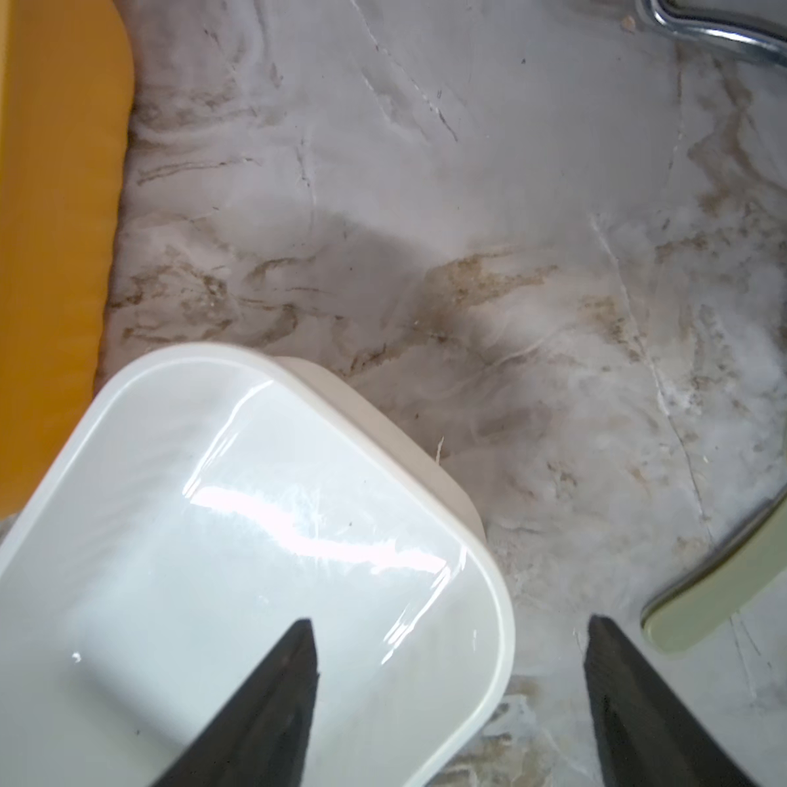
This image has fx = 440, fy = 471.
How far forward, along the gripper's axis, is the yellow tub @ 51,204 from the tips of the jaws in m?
0.10 m
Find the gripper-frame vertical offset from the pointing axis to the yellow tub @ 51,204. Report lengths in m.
up 0.07 m
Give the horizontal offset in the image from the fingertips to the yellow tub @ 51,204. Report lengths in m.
left 0.14 m
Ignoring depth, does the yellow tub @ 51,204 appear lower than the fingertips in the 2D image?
no
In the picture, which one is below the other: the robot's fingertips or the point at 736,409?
the robot's fingertips
